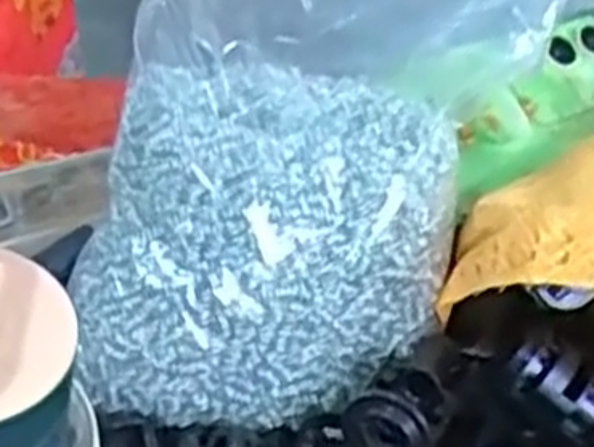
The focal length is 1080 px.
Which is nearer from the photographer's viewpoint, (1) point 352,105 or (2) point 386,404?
(2) point 386,404

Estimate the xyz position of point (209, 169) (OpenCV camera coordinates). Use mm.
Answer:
(-26, -16, 324)

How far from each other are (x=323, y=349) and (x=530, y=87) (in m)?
0.182

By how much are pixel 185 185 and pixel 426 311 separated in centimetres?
8.9

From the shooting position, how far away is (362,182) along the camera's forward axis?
13.00 inches

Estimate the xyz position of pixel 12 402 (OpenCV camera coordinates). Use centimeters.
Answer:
(-6.3, 4.0, 23.7)

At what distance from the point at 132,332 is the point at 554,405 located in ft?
0.419

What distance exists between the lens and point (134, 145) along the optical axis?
0.344 m

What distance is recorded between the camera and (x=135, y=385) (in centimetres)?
33.3

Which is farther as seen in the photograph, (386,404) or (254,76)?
(254,76)

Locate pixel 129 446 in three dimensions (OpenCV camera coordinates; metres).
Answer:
(-0.055, 0.072, 0.350)

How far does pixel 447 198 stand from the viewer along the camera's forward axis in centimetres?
35.0

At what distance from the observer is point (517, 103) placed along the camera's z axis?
1.462 feet

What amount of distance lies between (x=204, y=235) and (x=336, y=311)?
46 mm

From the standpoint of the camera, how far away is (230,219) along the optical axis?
1.043ft

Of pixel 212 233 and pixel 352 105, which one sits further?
pixel 352 105

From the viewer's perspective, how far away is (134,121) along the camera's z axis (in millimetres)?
347

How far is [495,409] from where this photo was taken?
0.348 m

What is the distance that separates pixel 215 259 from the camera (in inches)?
12.57

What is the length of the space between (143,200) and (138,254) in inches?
0.71

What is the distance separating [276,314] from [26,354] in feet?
0.311
